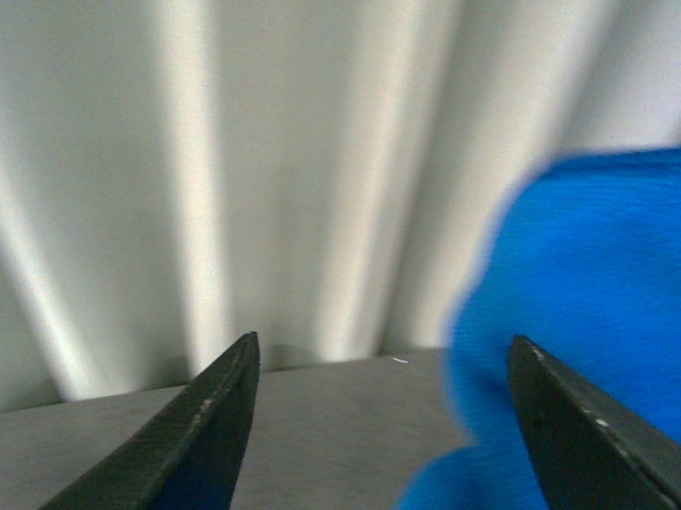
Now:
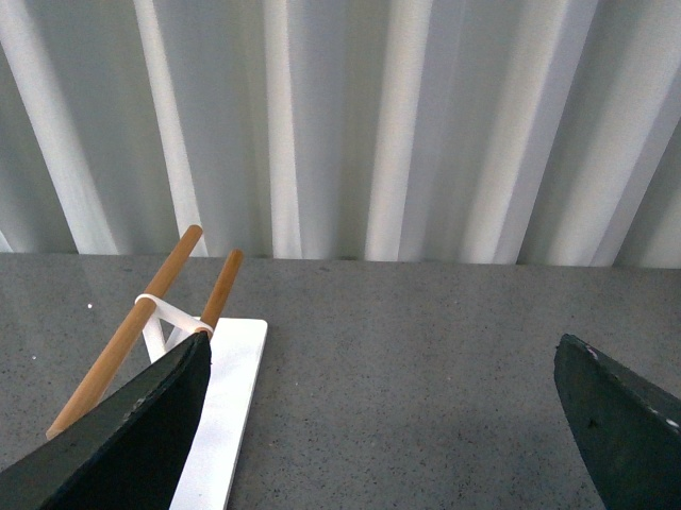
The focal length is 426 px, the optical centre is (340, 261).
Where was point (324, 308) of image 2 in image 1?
hidden
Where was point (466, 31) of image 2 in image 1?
[279, 129]
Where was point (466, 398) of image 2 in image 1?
out of view
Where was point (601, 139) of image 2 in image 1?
[450, 236]
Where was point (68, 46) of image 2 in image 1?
out of view
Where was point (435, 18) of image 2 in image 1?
[231, 119]
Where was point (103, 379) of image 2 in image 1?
out of view
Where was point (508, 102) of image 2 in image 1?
[342, 207]
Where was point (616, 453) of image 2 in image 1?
on the gripper
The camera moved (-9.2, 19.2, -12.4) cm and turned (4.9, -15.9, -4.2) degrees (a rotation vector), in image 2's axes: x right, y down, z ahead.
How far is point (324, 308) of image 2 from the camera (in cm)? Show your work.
In image 1: hidden, so can't triangulate
Depth ≈ 56.4 cm
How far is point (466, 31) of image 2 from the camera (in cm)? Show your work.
In image 1: (279, 129)
Lens distortion: small
With the camera's turn undone = (279, 129) rotated by (-4.9, 15.9, 4.2) degrees = (406, 168)
Shift in y = 168 − 31 = 137 px
Pixels from centre = 168 − 261 = -93 px
Depth = (focal length × move down − pixels from centre × move ahead) ÷ shift = (426 × 19.2 − (-93) × (-12.4)) ÷ 137 = (8179.2 − 1153.2) ÷ 137 = 7026 ÷ 137 = 51.3 cm
